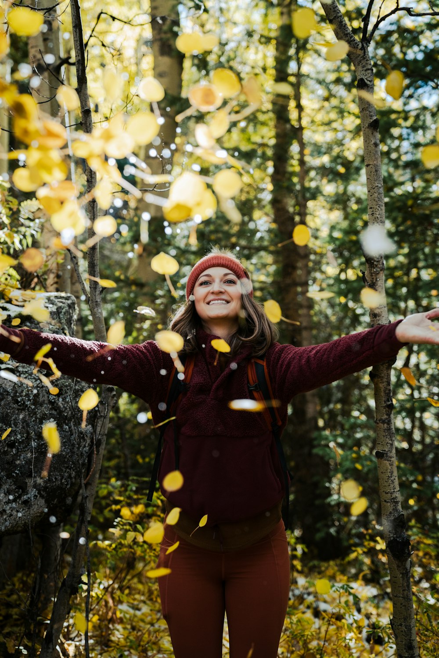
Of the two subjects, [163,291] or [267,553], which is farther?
[163,291]

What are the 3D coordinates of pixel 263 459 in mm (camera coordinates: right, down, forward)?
(175, 520, 1769)

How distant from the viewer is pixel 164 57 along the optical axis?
240 inches

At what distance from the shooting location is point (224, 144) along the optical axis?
256 inches

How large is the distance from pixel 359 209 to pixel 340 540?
13.4 ft

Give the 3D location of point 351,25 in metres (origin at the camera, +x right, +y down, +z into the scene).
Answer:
(1.42, -3.25, 4.77)

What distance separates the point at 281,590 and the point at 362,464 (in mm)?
3102

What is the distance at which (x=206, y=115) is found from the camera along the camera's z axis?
5883 mm

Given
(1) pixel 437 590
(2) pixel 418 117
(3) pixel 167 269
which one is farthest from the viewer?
(2) pixel 418 117

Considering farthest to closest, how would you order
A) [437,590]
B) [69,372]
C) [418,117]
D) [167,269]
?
[418,117] > [437,590] > [69,372] > [167,269]

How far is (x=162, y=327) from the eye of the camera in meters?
5.33

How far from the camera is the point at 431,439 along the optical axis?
628 cm

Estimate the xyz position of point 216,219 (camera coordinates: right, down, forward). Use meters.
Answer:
(-0.04, -1.44, 5.87)

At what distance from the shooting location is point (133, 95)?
1839 mm

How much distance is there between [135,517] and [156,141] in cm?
341

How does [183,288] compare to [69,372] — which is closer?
[69,372]

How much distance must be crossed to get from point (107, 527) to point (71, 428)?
9.87 feet

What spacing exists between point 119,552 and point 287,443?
3.64 meters

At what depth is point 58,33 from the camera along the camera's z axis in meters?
3.98

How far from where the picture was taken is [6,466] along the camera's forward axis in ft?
7.27

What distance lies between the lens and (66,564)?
13.2ft

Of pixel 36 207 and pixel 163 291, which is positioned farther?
pixel 163 291

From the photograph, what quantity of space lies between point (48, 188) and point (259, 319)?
112 cm
